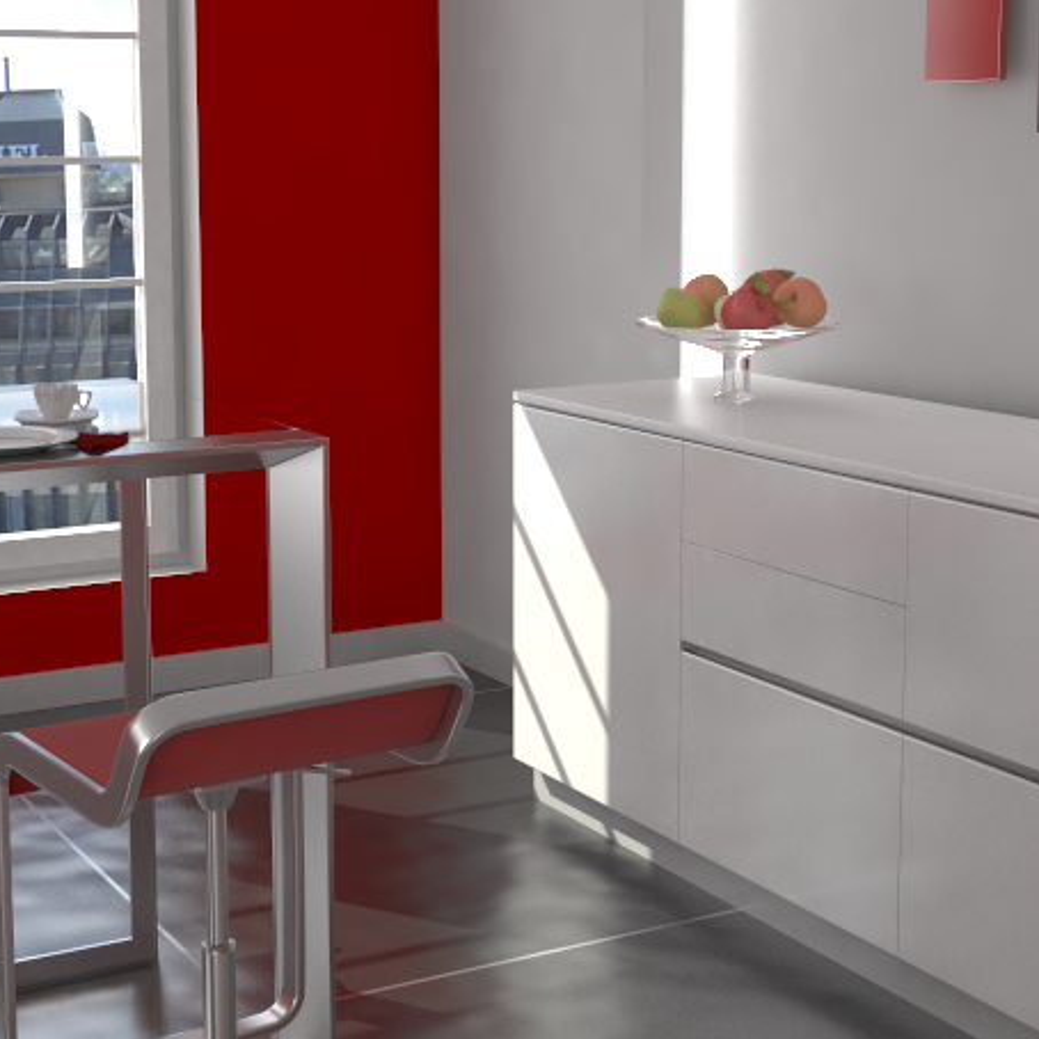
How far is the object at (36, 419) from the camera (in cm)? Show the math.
Endpoints: (14, 416), (99, 415)
True size: about 12.2 cm
Size in pixels = sqrt((99 - 14)^2 + (416 - 415)^2) = 85 px
Focal length: about 2030 px
Distance = focal length * true size / size in pixels = 2030 * 12.2 / 85 = 291.4 cm
